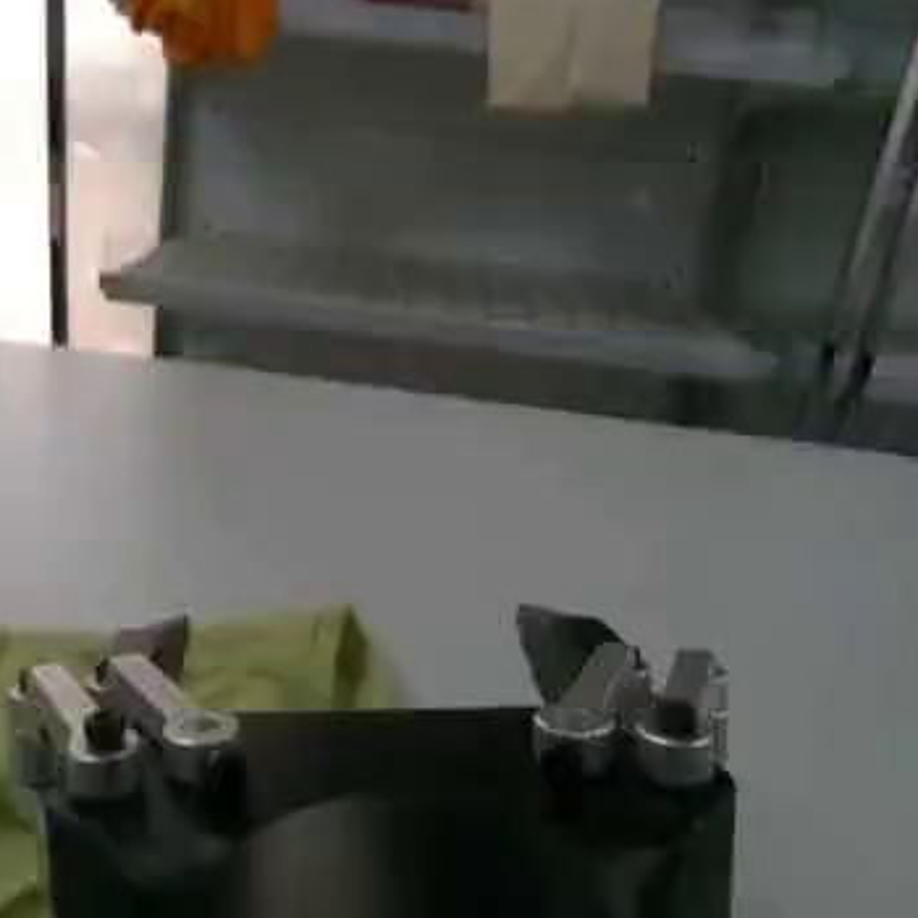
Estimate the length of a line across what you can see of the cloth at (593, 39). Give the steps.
True span ~ 19.5 cm
Edges: (489, 39), (657, 39)
Span in pixels = 657 - 489 = 168 px
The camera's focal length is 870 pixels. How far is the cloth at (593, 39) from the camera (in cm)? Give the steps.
Distance = focal length * true span / span in pixels = 870 * 19.5 / 168 = 101.0 cm
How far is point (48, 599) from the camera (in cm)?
34.2
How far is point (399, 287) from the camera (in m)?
1.264
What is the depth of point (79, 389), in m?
0.573
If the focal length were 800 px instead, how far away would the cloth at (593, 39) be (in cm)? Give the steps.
Distance = focal length * true span / span in pixels = 800 * 19.5 / 168 = 92.9 cm
